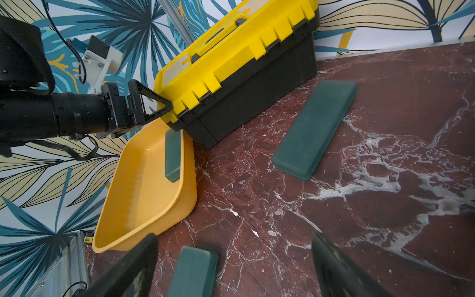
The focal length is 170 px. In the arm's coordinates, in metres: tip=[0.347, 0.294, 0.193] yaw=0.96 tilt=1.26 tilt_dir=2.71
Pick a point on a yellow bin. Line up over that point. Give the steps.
Yellow bin: pixel (147, 203)
Spot straight below the gripper: (299, 282)
Offset right in the picture ~ -0.351 m
Offset up in the picture ~ 0.169 m
Picture right, in the arm's axes = (cos(yaw), sin(yaw)) = (cos(0.96), sin(0.96)) = (0.574, 0.819)
Picture up, in the arm's axes = (-sin(yaw), cos(yaw)) = (-0.819, 0.574)
Move = offset right * picture right + offset up * picture up = -0.351 * (0.574, 0.819) + 0.169 * (-0.819, 0.574) = (-0.340, -0.190) m
Goal = tip + move = (0.347, 0.294) + (-0.340, -0.190) = (0.007, 0.104) m
Distance to move = sqrt((-0.340)**2 + (-0.190)**2) = 0.389 m
Lined up before the move (within 0.02 m)? 0.389 >= 0.02, so no
